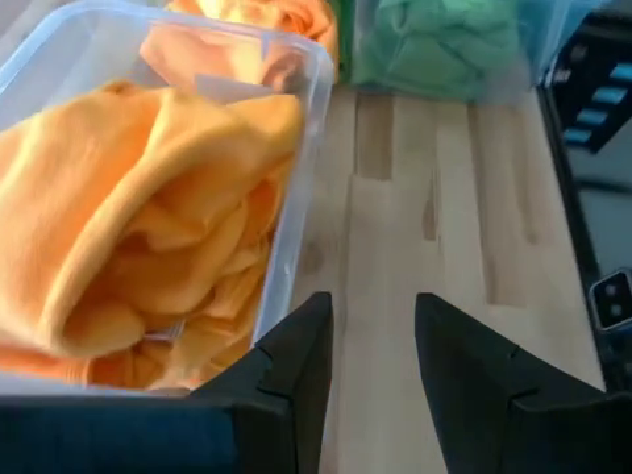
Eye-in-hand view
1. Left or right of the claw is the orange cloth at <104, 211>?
left
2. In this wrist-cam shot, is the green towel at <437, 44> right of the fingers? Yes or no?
yes
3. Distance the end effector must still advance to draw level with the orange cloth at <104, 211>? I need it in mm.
73
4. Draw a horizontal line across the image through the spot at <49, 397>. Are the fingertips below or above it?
above
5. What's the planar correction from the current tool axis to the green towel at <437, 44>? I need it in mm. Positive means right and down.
(90, -97)
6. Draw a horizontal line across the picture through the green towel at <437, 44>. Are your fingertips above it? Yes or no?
no
